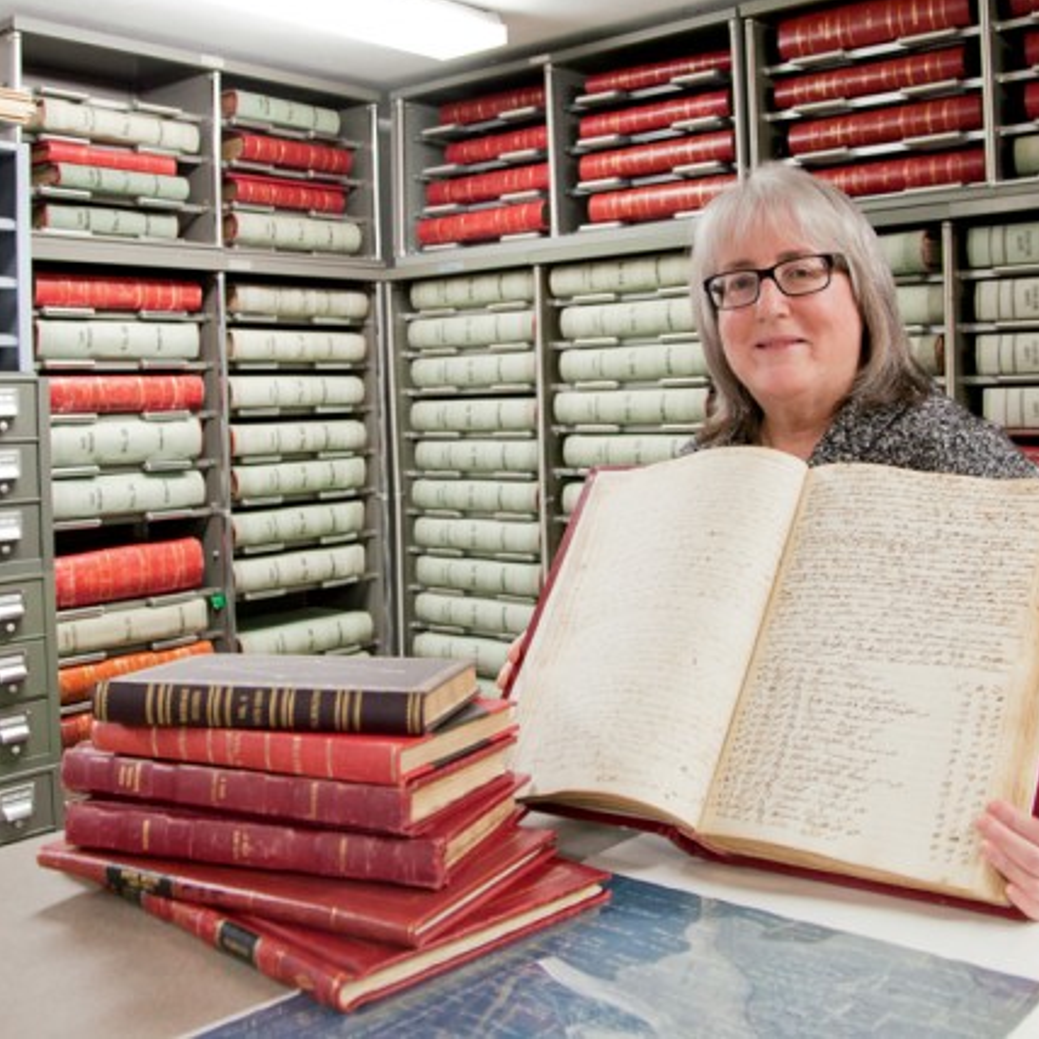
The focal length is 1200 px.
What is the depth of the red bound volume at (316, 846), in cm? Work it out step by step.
Edge pixels: (65, 841), (509, 823)
Real size ≈ 35.6 cm
Apparent size = √((509 - 65)² + (841 - 823)²) = 444 px
Distance from the camera = focal length × real size / apparent size = 1200 × 35.6 / 444 = 96.2 cm
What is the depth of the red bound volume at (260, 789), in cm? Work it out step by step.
Edge pixels: (62, 778), (506, 775)
Real size ≈ 35.3 cm
Apparent size = √((506 - 62)² + (778 - 775)²) = 444 px
Distance from the camera = focal length × real size / apparent size = 1200 × 35.3 / 444 = 95.4 cm
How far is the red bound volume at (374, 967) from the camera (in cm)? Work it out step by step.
Edge pixels: (129, 900), (606, 872)
Real size ≈ 35.6 cm
Apparent size = √((606 - 129)² + (900 - 872)²) = 478 px
Distance from the camera = focal length × real size / apparent size = 1200 × 35.6 / 478 = 89.4 cm
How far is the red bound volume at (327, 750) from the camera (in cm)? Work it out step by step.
Edge pixels: (94, 747), (514, 726)
Real size ≈ 33.3 cm
Apparent size = √((514 - 94)² + (747 - 726)²) = 421 px
Distance from the camera = focal length × real size / apparent size = 1200 × 33.3 / 421 = 94.9 cm
